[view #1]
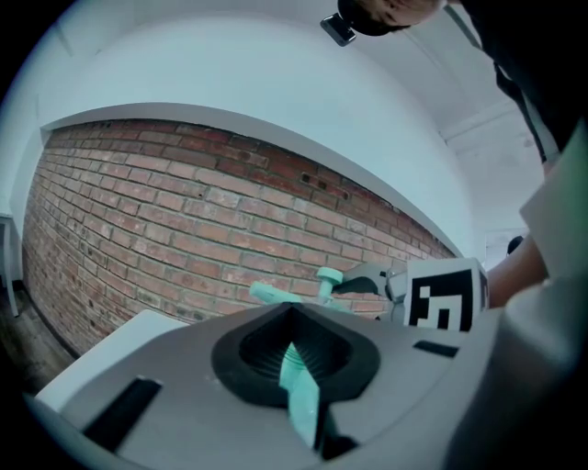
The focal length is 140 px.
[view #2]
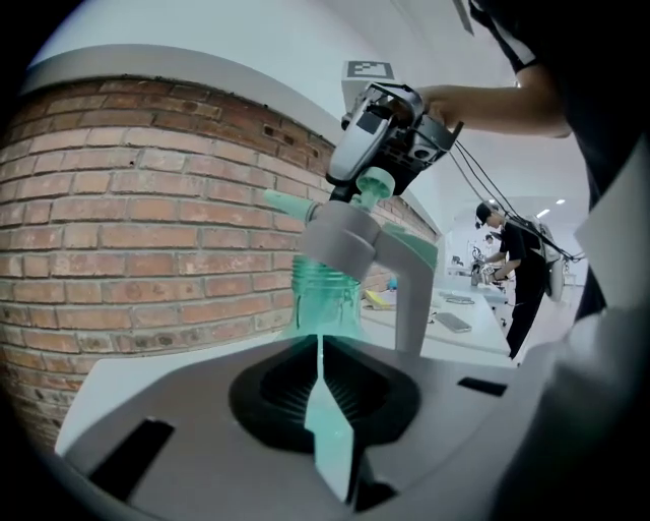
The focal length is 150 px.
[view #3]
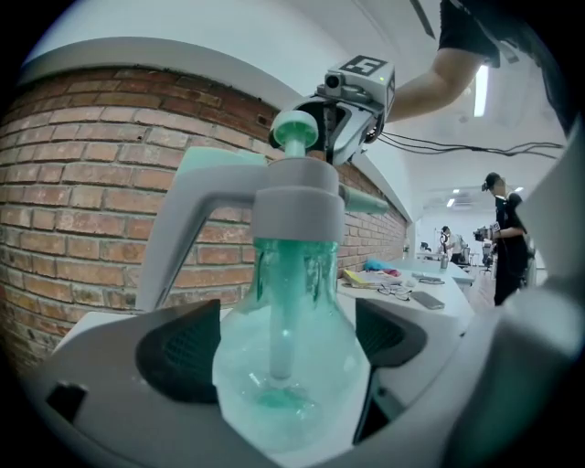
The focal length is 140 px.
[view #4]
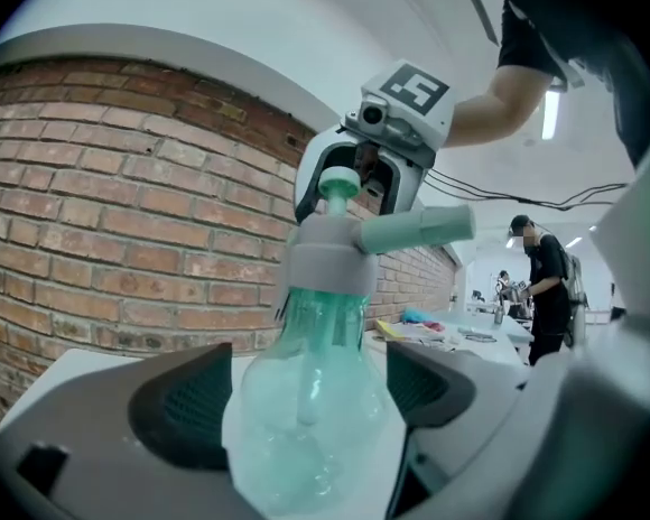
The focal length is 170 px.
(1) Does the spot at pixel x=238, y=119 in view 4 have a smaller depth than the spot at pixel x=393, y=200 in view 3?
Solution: yes
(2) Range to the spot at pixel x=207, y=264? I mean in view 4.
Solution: 31.7 centimetres
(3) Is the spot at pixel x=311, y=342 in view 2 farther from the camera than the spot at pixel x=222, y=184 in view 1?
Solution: no
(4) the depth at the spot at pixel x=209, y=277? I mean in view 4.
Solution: 31.8 centimetres
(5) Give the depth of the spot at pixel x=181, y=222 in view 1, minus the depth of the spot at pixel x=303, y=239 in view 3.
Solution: 29.8 centimetres
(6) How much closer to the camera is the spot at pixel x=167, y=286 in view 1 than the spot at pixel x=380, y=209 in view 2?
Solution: 51.8 centimetres
